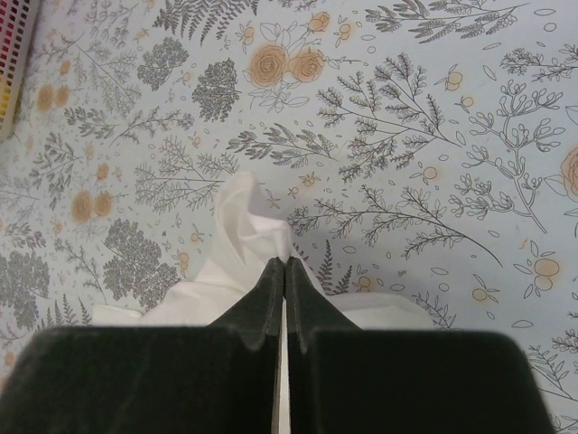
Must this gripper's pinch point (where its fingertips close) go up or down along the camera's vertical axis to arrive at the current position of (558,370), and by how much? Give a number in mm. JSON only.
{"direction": "down", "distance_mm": 72}

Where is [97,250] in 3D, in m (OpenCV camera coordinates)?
(-0.224, 0.034, 0.413)

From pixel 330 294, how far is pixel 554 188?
16.8 cm

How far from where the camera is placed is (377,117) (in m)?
0.27

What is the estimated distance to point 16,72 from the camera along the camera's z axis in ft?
1.62

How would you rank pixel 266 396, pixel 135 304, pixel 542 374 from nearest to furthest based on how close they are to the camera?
pixel 266 396 → pixel 542 374 → pixel 135 304

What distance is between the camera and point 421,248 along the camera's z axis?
25.4 centimetres

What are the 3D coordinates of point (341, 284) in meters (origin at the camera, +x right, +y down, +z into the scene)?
(0.041, 0.049, 0.278)

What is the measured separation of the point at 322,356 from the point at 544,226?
0.25 m

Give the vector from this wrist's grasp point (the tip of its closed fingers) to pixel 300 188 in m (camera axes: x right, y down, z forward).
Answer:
(0.011, -0.046, 0.151)

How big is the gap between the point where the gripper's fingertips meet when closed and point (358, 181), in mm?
149

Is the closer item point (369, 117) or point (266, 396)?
point (266, 396)

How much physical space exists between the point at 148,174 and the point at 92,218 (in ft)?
0.34

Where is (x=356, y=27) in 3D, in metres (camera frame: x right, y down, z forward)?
(0.055, -0.158, 0.287)

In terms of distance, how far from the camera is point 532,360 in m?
0.22

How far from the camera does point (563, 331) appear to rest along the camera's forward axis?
0.21 m

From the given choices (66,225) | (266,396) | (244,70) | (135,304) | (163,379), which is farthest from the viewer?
(66,225)

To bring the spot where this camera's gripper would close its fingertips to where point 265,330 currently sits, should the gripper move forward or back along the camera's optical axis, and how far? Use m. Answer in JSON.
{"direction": "back", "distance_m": 0.074}

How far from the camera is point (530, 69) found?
231mm

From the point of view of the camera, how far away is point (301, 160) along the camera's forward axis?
302mm

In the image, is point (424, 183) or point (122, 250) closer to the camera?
point (424, 183)

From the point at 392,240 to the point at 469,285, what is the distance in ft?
0.19

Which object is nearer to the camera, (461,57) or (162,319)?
(461,57)

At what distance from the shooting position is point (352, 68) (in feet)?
0.94

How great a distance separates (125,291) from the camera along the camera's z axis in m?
0.39

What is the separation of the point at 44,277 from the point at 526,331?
0.53 m

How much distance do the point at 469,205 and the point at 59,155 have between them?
485 mm
